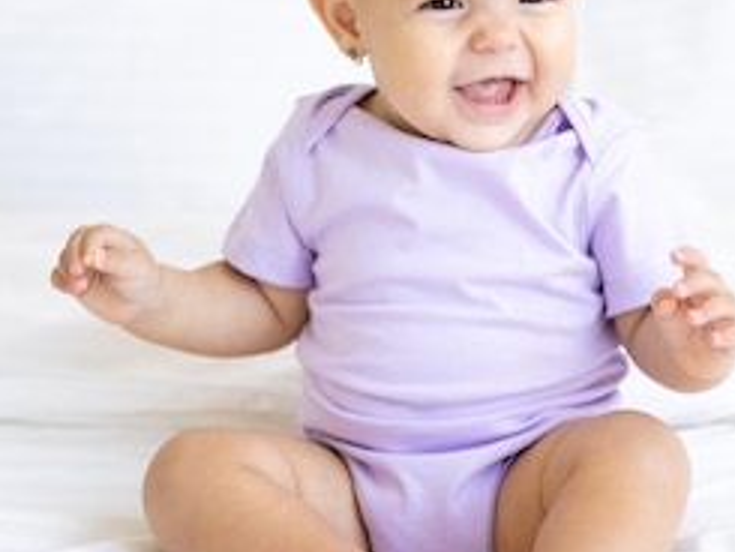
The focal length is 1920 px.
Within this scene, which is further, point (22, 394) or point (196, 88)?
point (196, 88)

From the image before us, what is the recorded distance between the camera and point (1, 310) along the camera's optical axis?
47.6 inches

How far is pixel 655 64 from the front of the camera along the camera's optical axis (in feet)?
4.69

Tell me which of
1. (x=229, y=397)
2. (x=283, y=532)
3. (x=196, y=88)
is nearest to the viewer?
(x=283, y=532)

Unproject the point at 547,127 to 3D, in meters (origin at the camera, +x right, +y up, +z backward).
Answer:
(0.09, 0.08, -1.00)

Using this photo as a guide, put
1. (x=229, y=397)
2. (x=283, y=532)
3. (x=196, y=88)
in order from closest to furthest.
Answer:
1. (x=283, y=532)
2. (x=229, y=397)
3. (x=196, y=88)

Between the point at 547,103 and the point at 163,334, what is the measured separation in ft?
0.81

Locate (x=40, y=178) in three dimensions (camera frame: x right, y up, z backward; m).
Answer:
(-0.23, 0.07, -1.43)

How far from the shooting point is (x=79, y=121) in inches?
55.9

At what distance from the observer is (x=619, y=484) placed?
34.1 inches

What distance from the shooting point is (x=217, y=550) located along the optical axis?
898 millimetres

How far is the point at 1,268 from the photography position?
126 cm

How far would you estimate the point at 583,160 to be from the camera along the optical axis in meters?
0.98

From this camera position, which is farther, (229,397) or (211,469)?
(229,397)

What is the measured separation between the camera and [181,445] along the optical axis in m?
0.95

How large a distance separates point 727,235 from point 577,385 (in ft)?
1.18

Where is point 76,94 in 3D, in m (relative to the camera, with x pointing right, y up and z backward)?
(-0.21, 0.13, -1.42)

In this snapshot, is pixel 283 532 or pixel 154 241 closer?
pixel 283 532

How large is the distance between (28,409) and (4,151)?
14.0 inches

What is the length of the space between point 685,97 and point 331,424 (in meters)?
0.52

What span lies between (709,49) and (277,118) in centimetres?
32

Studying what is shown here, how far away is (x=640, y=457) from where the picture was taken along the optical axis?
885 millimetres

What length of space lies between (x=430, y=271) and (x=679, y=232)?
0.13m
